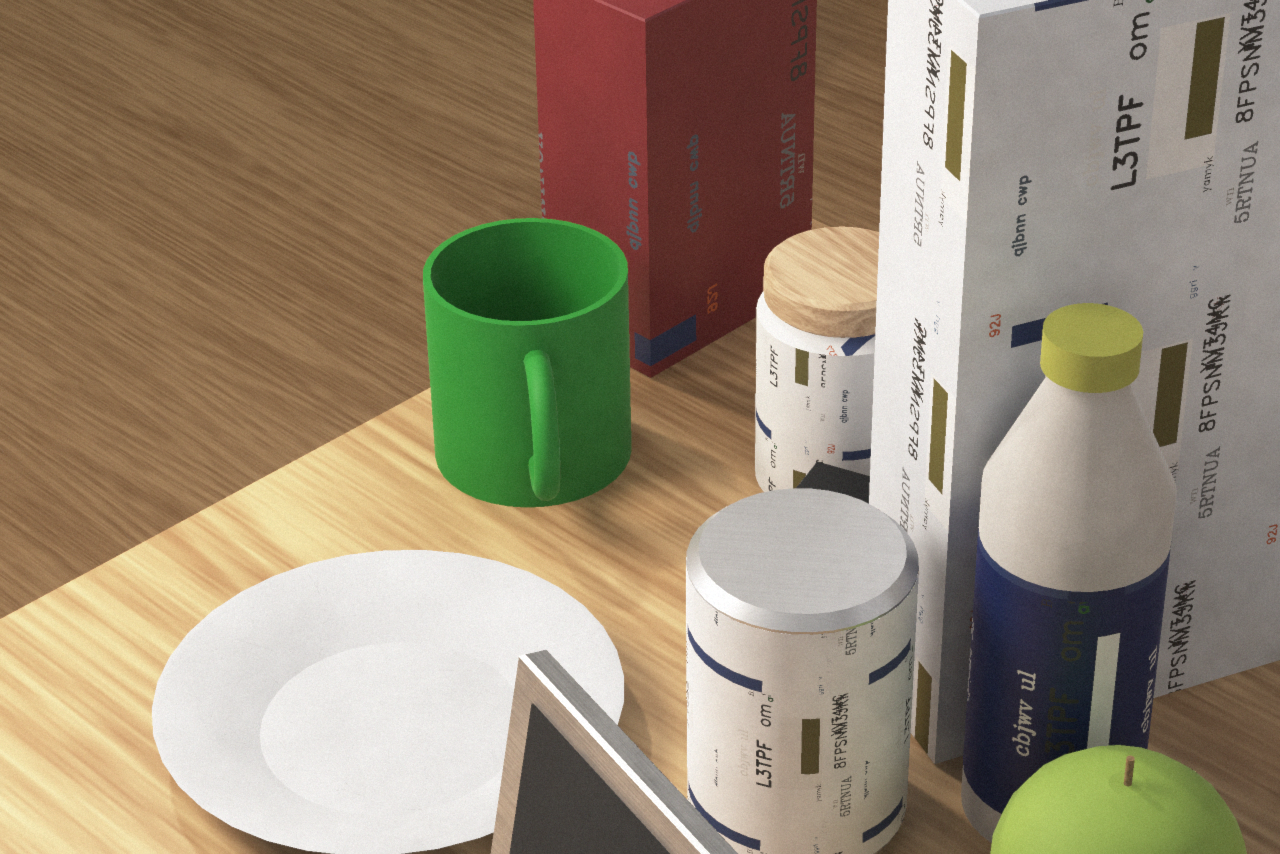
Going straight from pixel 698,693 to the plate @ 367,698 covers 14.9 centimeters.
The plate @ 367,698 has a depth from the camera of 100.1 centimeters.
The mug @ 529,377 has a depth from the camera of 104.6 centimeters.
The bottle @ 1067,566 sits 86.4 centimeters from the camera.
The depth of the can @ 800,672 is 87.5 centimeters.
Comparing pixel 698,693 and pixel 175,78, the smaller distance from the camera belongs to pixel 698,693.
